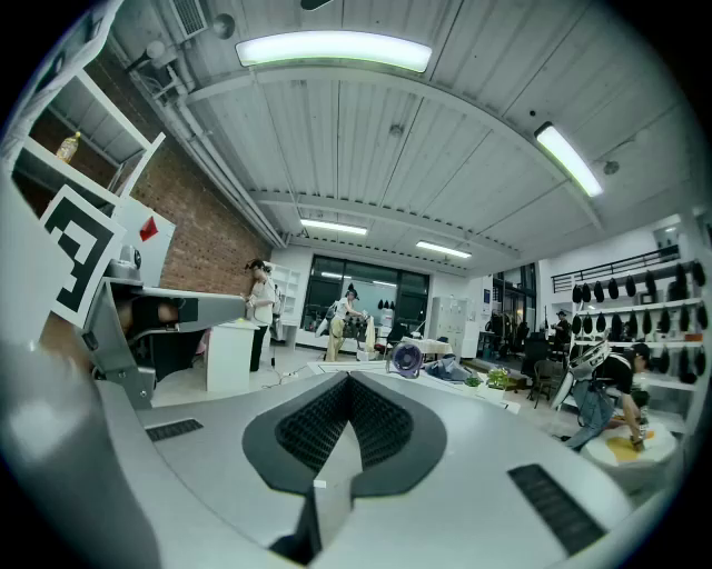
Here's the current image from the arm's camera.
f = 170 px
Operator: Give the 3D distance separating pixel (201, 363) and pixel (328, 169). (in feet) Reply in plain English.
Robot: 10.2 ft
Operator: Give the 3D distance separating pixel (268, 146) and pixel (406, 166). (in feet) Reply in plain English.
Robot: 5.8 ft
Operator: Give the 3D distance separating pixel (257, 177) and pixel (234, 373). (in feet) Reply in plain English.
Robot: 9.4 ft
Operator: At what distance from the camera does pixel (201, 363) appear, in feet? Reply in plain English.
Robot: It's roughly 5.4 ft from the lens.
